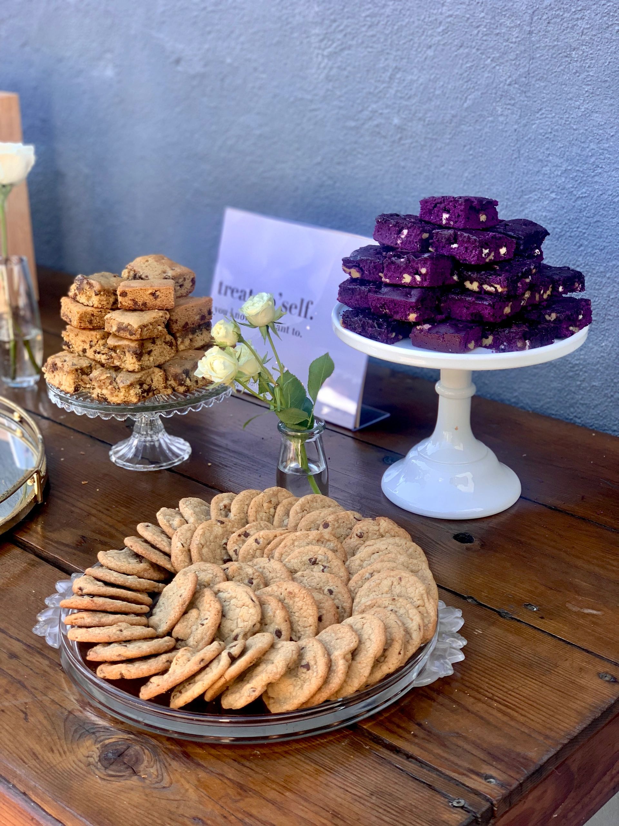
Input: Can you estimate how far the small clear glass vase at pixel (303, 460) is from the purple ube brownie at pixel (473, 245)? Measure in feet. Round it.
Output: approx. 1 foot
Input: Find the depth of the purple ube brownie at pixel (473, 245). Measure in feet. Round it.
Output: approx. 4 feet
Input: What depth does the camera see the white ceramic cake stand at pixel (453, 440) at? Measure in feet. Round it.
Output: approx. 4 feet
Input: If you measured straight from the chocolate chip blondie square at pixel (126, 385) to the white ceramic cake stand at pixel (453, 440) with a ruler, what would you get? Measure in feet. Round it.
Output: approx. 1 foot
